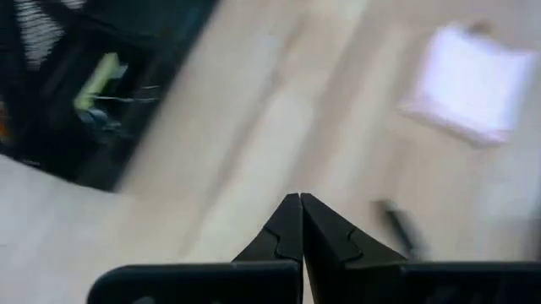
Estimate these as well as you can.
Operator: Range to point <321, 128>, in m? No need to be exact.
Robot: 0.21m
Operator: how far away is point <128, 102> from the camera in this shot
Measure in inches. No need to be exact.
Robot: 8in
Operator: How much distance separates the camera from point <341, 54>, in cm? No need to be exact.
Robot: 23cm
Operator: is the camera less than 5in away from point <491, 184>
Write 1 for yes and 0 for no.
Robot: 0
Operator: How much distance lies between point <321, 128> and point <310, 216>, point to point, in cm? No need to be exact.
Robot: 14cm
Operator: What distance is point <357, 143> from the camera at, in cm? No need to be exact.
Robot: 21cm
